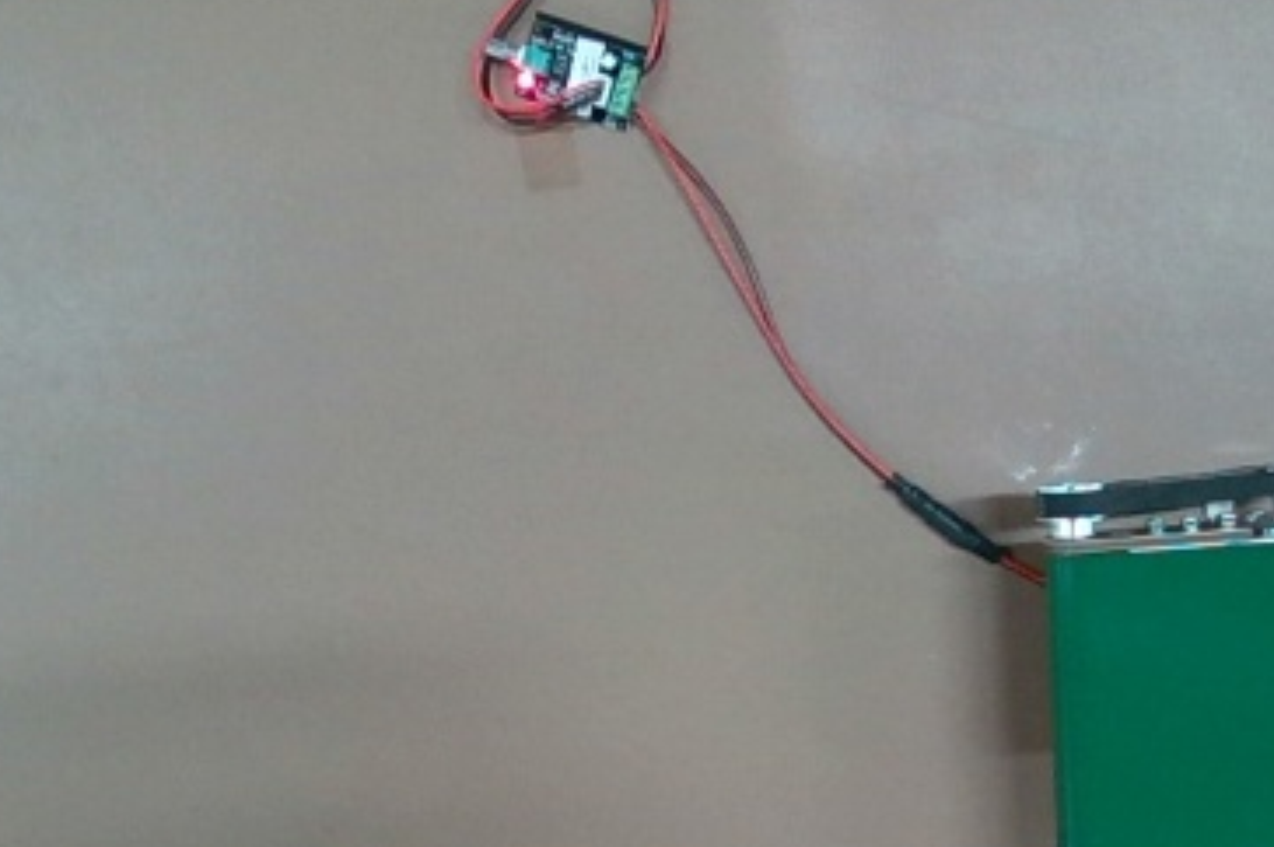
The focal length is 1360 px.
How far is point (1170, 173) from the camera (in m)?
0.580
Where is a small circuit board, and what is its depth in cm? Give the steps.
Location: (586, 71)
Opposite edges: (518, 50), (638, 90)
Apparent size = sqrt((638 - 518)^2 + (90 - 50)^2) = 126 px
Real size ≈ 5.2 cm
Distance = focal length * real size / apparent size = 1360 * 5.2 / 126 = 56.1 cm
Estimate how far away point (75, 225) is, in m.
0.577
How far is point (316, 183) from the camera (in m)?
0.577
